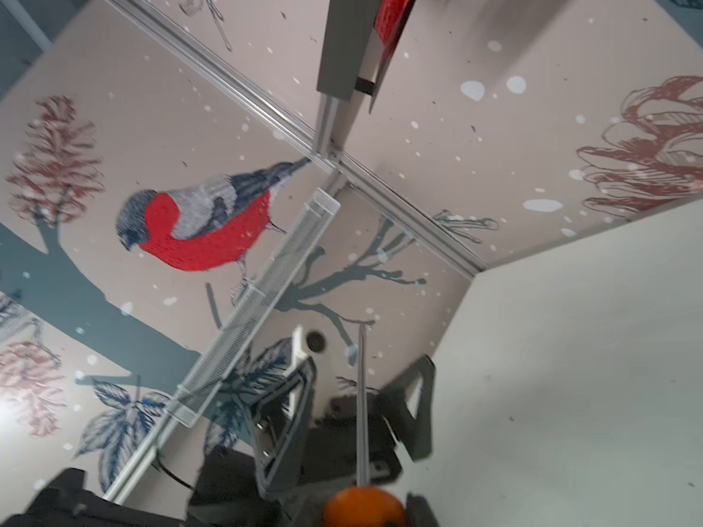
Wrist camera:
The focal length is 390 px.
the point at (x=205, y=497) distance from lens: 32 cm
nearest to cam (the point at (x=656, y=43)|the point at (x=148, y=273)): The point at (x=656, y=43)
the point at (x=112, y=485) camera depth: 68 cm
